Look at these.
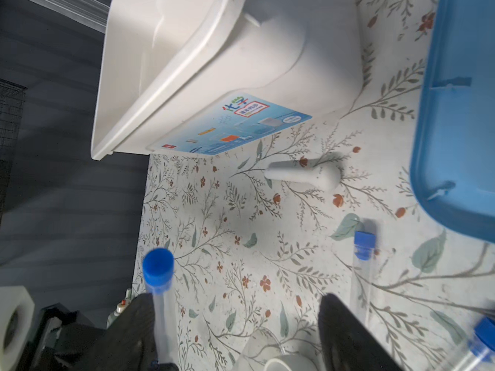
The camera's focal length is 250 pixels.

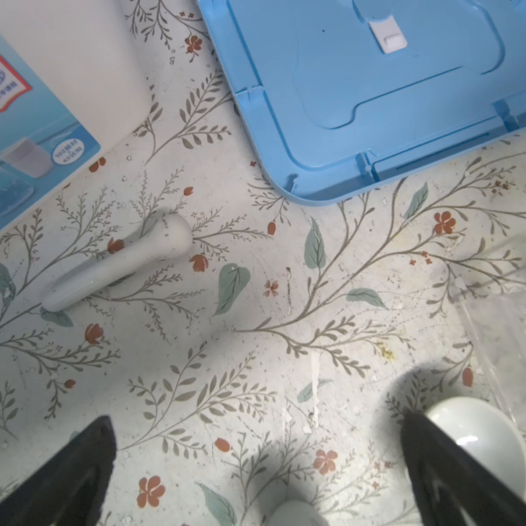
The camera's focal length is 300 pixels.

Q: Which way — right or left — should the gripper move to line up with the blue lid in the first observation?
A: left
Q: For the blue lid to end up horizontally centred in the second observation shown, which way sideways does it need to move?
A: left
